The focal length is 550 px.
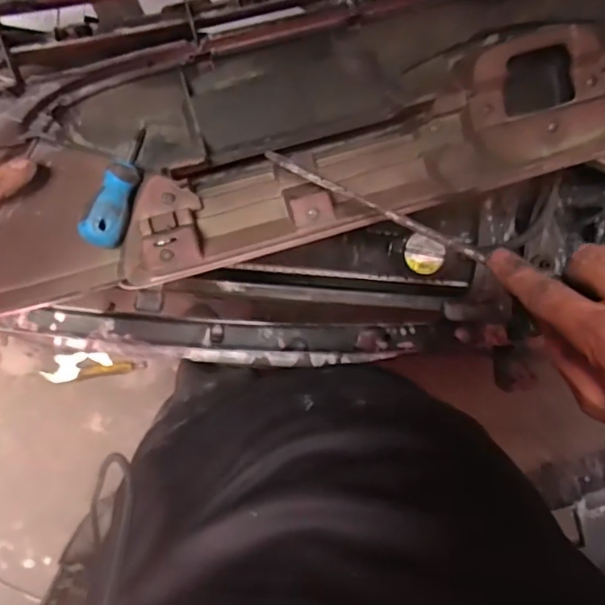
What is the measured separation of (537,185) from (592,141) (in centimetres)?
11.8

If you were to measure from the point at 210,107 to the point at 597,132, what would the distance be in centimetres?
29.5

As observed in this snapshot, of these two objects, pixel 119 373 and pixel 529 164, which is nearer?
pixel 529 164

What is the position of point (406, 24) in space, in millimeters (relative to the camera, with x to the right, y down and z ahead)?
(83, -224, 441)

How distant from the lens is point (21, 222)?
1.233 ft

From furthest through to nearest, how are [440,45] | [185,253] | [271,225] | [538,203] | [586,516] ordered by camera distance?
1. [586,516]
2. [538,203]
3. [440,45]
4. [271,225]
5. [185,253]

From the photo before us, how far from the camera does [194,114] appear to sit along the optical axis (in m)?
0.393

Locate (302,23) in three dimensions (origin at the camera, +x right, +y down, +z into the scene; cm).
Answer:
(0.0, -21.0, 41.2)

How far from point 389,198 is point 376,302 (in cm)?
22.7

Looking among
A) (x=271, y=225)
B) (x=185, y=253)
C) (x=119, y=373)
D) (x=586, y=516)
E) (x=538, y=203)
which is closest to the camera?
(x=185, y=253)

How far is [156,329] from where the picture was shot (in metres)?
0.704

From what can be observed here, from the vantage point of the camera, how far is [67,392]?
4.177ft

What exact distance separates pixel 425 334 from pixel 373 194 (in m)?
0.386

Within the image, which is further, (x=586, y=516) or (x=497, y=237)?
(x=586, y=516)

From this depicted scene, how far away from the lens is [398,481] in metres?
0.285

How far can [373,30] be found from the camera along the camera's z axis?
0.434 metres

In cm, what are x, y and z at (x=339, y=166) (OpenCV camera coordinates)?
(2.9, -10.8, 43.5)

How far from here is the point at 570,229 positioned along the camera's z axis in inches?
24.51

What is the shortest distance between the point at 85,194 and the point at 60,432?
1056 mm

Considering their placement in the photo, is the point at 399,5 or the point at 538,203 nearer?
the point at 399,5

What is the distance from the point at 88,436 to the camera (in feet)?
4.286

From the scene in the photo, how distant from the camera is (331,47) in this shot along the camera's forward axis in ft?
1.419

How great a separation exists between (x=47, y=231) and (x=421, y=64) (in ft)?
1.056
